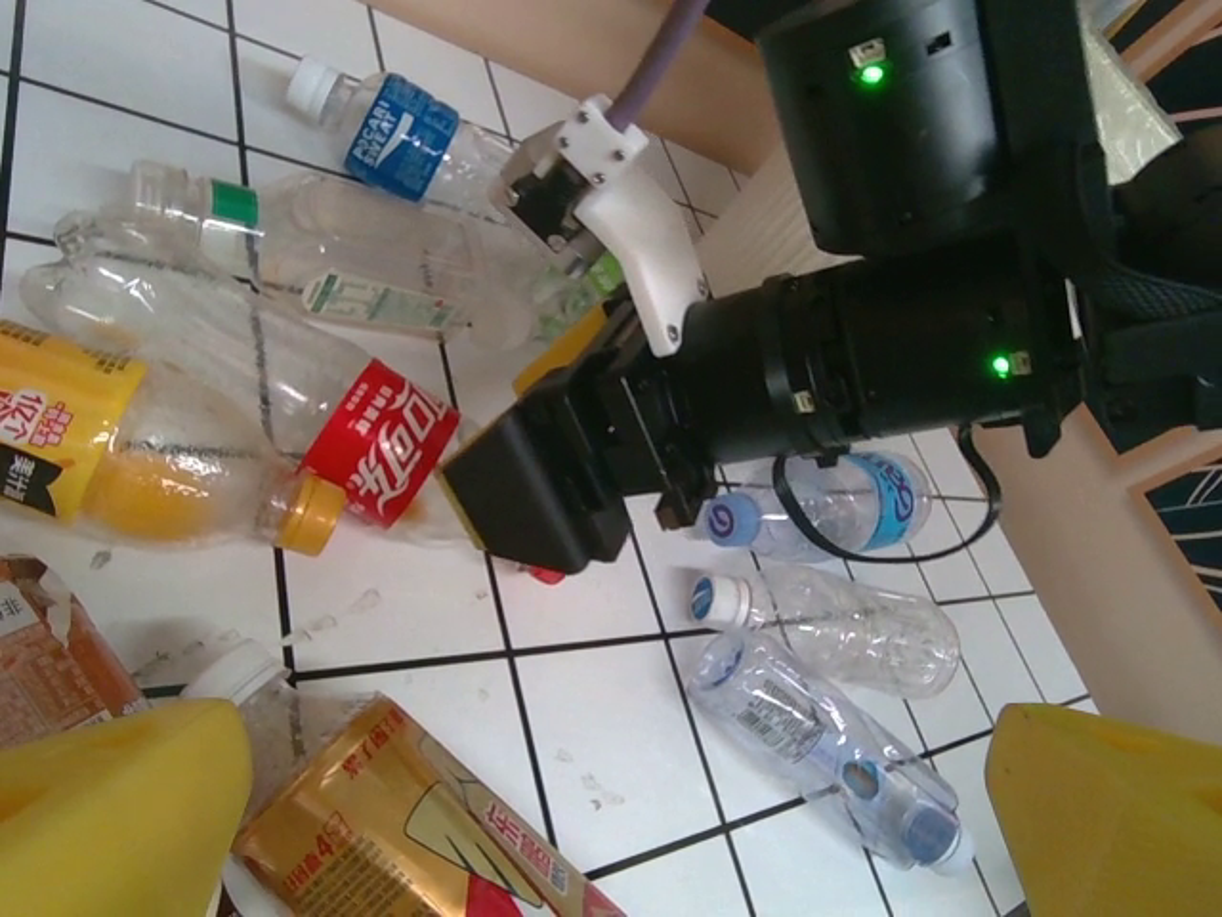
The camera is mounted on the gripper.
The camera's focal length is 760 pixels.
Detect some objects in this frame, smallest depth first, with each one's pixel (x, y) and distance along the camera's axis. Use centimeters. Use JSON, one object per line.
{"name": "brown drink carton", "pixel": [58, 675], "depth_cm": 20.2}
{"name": "clear plastic bottle", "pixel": [115, 447], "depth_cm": 24.5}
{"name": "clear plastic bottle", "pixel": [287, 728], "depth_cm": 27.2}
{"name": "clear plastic bottle", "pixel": [323, 402], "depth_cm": 36.3}
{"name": "clear plastic bottle", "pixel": [802, 728], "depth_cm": 37.4}
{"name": "clear plastic bottle", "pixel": [350, 253], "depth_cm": 37.4}
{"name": "clear plastic bottle", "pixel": [390, 134], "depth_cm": 42.0}
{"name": "clear plastic bottle", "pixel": [867, 501], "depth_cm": 48.5}
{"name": "clear plastic bottle", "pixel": [896, 644], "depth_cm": 51.9}

